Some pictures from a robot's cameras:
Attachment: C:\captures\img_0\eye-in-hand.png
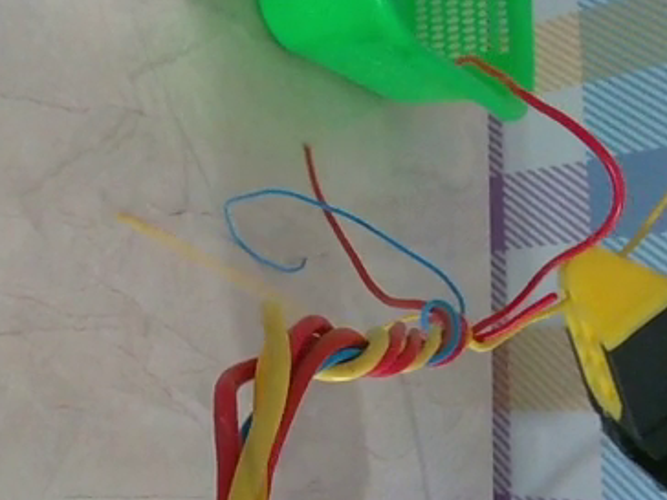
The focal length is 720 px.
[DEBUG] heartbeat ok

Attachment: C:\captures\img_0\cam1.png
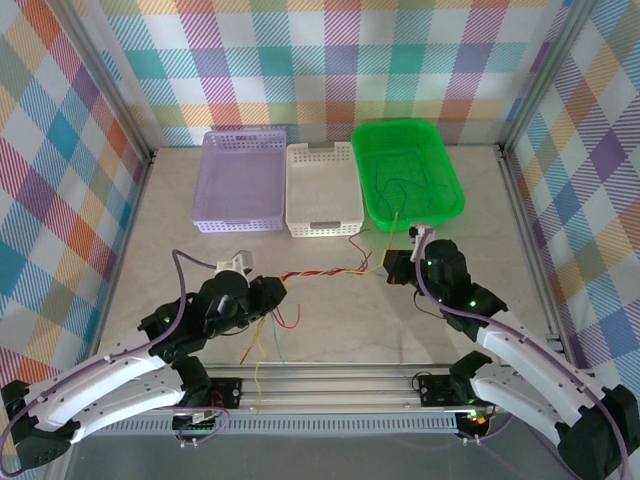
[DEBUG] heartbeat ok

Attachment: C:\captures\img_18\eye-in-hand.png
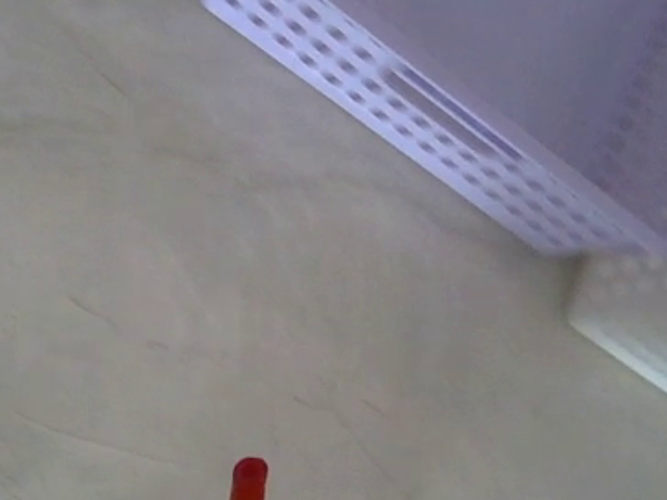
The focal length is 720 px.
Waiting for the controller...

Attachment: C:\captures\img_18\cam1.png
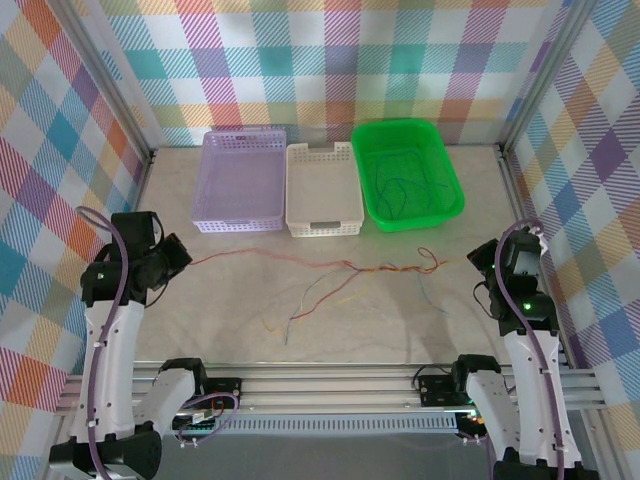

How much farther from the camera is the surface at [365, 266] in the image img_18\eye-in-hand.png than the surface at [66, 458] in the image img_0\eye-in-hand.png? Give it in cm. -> 8.2 cm
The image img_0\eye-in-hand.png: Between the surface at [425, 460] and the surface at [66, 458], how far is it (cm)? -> 35.4 cm
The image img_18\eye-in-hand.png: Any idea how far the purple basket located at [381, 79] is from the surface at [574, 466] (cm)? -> 24.1 cm
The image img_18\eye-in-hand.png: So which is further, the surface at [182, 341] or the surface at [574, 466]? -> the surface at [574, 466]
